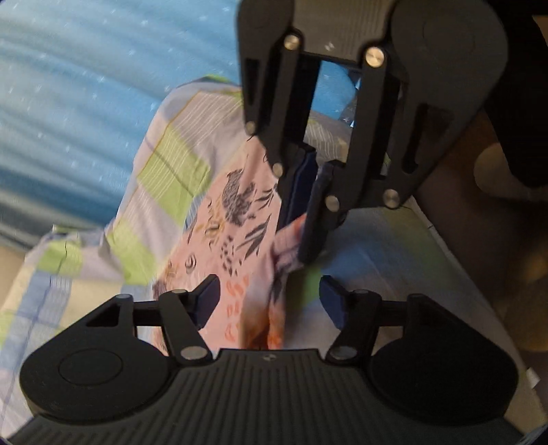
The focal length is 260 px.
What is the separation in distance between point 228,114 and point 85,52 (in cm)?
51.6

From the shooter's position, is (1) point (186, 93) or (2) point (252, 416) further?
(1) point (186, 93)

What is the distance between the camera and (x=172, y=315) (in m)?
0.08

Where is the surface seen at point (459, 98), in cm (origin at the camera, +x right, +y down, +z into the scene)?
(4.6, -2.9, 4.4)

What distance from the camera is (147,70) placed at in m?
0.53

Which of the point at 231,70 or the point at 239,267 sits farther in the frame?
the point at 231,70

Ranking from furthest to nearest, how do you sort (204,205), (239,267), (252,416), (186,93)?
(186,93)
(204,205)
(239,267)
(252,416)

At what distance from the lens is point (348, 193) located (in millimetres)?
79

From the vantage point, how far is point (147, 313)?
8.4 cm

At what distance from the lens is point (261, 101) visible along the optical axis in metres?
0.09

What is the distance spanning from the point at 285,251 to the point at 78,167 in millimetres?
841

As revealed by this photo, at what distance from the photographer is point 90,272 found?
0.57 metres

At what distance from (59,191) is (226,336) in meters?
0.90

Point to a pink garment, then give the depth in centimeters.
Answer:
(239, 219), 26.2 centimeters

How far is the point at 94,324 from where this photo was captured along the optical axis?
0.07 metres

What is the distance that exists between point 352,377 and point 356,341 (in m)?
0.02

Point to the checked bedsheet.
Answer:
(164, 164)

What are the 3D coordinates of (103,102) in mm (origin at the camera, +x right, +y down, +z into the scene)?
(-478, -331, 562)

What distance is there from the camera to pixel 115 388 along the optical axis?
0.04 metres
